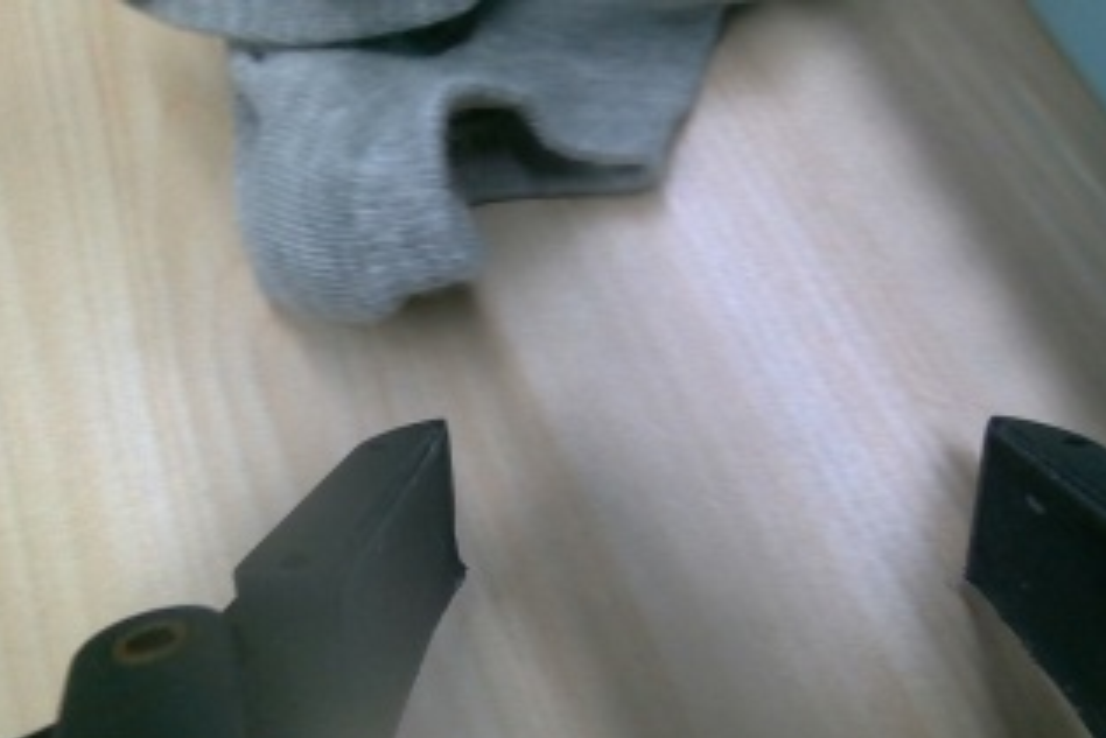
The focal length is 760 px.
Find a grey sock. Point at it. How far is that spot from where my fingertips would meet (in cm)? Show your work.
Where the fingertips would meet: pixel (705, 477), depth ≈ 11.2 cm
Grey sock: pixel (519, 99), depth ≈ 10.5 cm
Ahead = object depth − fingertip depth = 10.5 − 11.2 = -0.7 cm
Right of the fingertips ≈ -2.6 cm
Down from the fingertips ≈ -5.3 cm
Straight-line distance = √(ahead² + right² + down²) = √((-0.7)² + (-2.6)² + (-5.3)²) = 5.9 cm
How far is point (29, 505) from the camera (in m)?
0.122
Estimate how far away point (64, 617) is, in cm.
11.7
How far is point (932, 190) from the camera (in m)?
0.118
